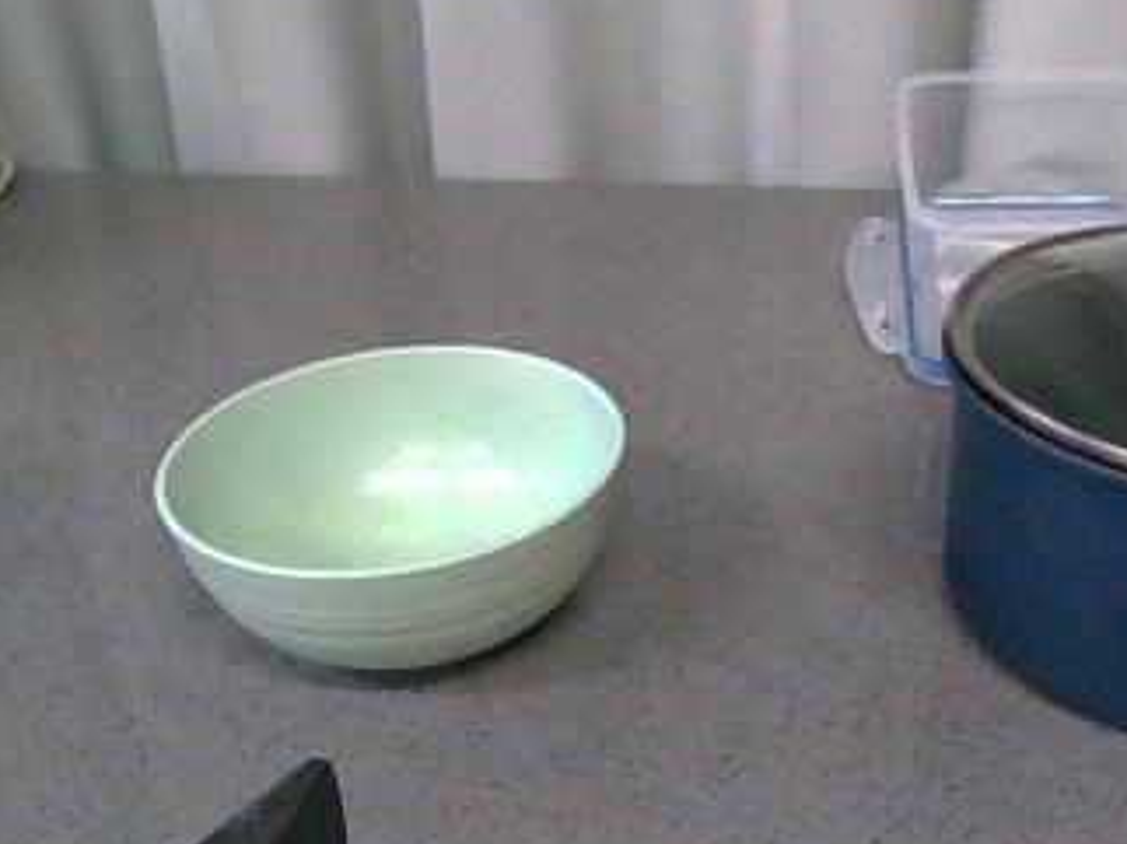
### I'd like to know the width of the round pale mint-green matte bowl @ (390, 506). (in centimeters) Return JSON.
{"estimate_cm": 12.5}

### What is the distance between the camera and the round pale mint-green matte bowl @ (390, 506), in centimeters? Return JSON.
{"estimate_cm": 46.4}

